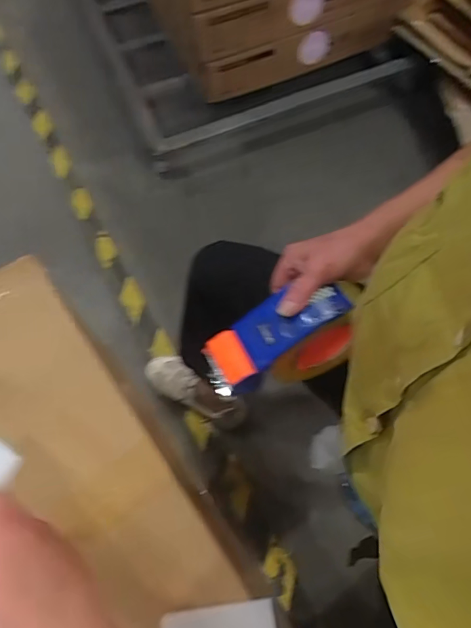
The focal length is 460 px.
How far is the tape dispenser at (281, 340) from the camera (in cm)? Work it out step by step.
Edge pixels: (204, 354), (350, 320)
Real size ≈ 15.7 cm
Size in the image = sqrt((350 - 204)^2 + (354 - 320)^2) = 150 px
Depth = focal length * real size / size in the image = 460 * 15.7 / 150 = 48.1 cm
